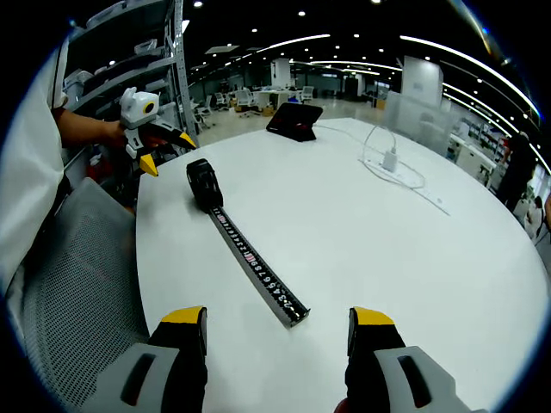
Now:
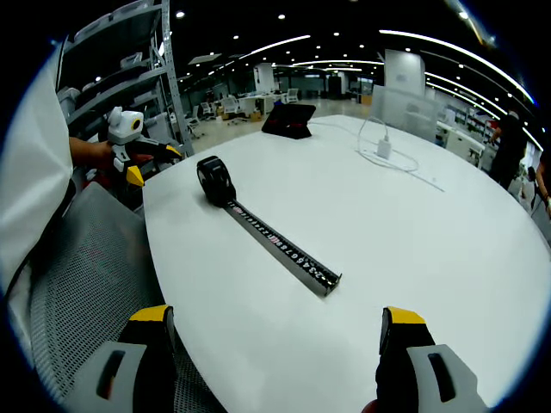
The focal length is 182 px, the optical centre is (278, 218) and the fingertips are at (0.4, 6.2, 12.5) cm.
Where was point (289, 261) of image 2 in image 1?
[260, 285]
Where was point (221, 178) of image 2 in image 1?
[207, 185]
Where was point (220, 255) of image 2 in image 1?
[197, 267]
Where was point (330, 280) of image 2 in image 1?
[298, 312]
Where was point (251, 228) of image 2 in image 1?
[230, 241]
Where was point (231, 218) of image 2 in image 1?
[214, 227]
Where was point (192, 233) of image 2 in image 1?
[175, 239]
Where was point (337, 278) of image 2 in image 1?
[305, 311]
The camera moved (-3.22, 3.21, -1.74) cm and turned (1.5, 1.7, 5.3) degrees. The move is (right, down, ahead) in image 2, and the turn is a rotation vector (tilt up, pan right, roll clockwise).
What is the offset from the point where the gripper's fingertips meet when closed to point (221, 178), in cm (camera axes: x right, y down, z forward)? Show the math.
In image 1: (207, 185)
Lens distortion: small
Corrected for the turn = (207, 185) rotated by (-1.5, -1.7, -5.3) degrees = (198, 197)
Shift in x = 198 − 221 = -23 px
Pixels from centre = 198 − 278 = -80 px
Depth = (focal length × move right − pixels from centre × move ahead) ÷ shift = (182 × (-3.22) − (-80) × (-1.74)) ÷ (-23) = (-586.04 − 139.2) ÷ (-23) = -725.24 ÷ (-23) = 31.5 cm
Right of the camera ≈ -10.3 cm
Down from the camera ≈ -7.3 cm
Offset = (right, down, depth) − fingertips = (-10.3, -7.3, 31.5) − (0.4, 6.2, 12.5) = (-10.7, -13.5, 19.0) cm
Between the fingers? no
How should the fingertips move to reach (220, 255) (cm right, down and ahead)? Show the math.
In image 1: (197, 267)
Lens distortion: too large to triangulate
Estimated depth ≈ 24.1 cm
Right of the camera ≈ -8.0 cm
Down from the camera ≈ 5.2 cm
Offset = (right, down, depth) − fingertips = (-8.0, 5.2, 24.1) − (0.4, 6.2, 12.5) = (-8.4, -1.0, 11.6) cm
Between the fingers? no
